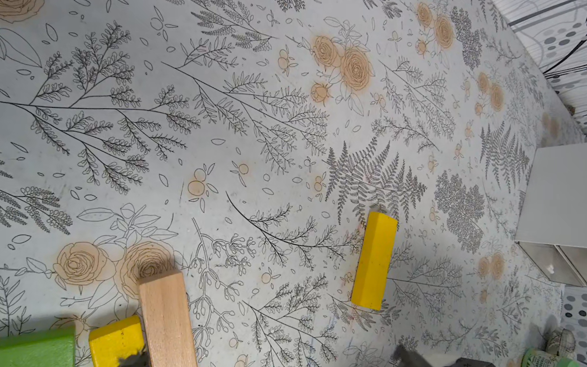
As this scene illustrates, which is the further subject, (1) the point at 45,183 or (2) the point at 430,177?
(2) the point at 430,177

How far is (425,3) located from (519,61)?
25.5 centimetres

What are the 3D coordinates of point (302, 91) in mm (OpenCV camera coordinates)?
(7, -79, 281)

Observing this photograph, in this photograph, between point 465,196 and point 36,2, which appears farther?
point 465,196

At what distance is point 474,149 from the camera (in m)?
0.451

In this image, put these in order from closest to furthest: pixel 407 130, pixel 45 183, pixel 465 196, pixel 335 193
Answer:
1. pixel 45 183
2. pixel 335 193
3. pixel 407 130
4. pixel 465 196

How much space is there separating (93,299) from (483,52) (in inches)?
21.98

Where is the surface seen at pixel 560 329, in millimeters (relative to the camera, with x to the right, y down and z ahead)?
(470, 244, 563)

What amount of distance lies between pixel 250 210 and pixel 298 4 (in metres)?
0.183

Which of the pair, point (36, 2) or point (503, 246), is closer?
point (36, 2)

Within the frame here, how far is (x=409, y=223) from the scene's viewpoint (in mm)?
364

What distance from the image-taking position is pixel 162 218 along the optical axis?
207 millimetres

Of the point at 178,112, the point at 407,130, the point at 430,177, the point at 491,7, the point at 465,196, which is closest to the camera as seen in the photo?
the point at 178,112

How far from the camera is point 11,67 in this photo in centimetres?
16.2

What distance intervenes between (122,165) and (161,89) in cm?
5.9

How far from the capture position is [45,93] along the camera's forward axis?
170mm

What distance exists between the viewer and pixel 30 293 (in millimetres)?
163

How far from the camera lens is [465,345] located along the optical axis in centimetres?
42.7

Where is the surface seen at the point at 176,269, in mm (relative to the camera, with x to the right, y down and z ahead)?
(-87, 60, 210)

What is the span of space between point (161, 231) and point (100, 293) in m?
0.053

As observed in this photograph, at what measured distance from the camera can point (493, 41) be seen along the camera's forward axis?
0.488 m

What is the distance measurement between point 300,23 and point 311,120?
8.3cm

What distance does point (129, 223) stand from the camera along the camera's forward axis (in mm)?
194
